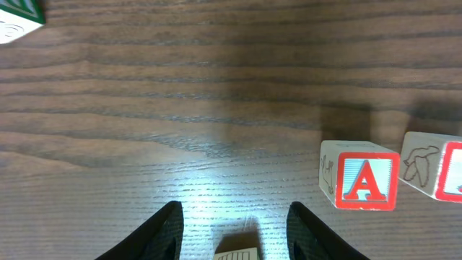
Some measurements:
What lateral offset separates the block located at x=358, y=163 from the gripper's fingertips?
Right by 0.062 meters
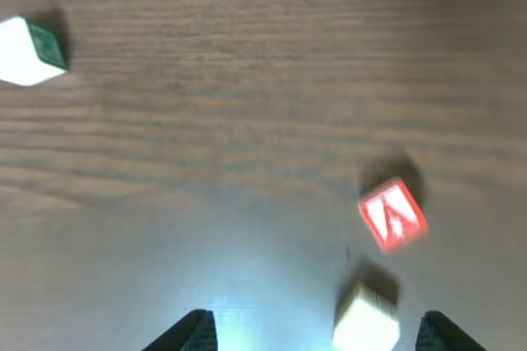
What lateral offset separates the block located at x=20, y=46 from the gripper's fingertips?
Left by 0.179 meters
